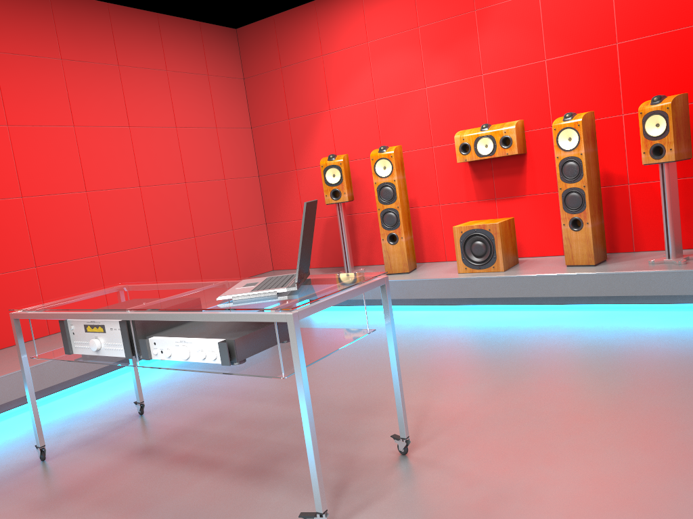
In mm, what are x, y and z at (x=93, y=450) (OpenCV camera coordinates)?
(-1132, 856, 2687)

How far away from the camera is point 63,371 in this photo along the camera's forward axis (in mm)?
3565

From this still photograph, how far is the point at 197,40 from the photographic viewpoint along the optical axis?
5.64 m

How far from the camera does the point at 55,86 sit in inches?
175

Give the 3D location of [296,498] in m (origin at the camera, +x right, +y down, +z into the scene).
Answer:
(-0.17, 0.80, 2.01)

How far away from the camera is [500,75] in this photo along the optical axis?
472cm

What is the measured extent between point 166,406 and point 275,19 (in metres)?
4.08

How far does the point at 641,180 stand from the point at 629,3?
4.03 feet

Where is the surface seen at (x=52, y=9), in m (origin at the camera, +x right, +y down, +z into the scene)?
(-2.19, -1.87, 4.47)

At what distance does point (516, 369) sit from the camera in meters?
2.98

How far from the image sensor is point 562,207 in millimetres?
4144

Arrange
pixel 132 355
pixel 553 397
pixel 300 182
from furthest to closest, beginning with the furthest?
pixel 300 182
pixel 553 397
pixel 132 355

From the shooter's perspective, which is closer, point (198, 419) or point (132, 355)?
point (132, 355)

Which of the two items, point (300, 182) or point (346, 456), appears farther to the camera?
point (300, 182)

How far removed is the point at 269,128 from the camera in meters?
6.08

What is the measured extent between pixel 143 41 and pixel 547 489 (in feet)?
15.7

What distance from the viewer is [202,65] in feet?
18.6

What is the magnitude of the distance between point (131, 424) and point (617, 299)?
3081 millimetres

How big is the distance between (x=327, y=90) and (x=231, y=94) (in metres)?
1.04

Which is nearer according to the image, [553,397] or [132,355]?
[132,355]

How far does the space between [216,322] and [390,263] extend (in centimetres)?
281

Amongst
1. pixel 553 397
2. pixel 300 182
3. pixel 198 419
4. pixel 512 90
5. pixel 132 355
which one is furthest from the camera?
pixel 300 182

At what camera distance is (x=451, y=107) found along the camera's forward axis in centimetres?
499
